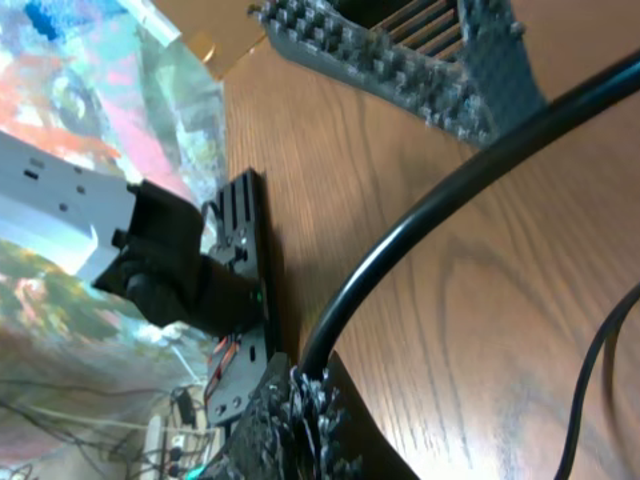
The photo places point (580,263) at a depth of 27.7 cm.
In the depth comparison of point (604,334) and point (458,295), the closer one is point (604,334).
In terms of distance to the camera, between point (535,443) and point (142,375) the larger belongs to point (142,375).
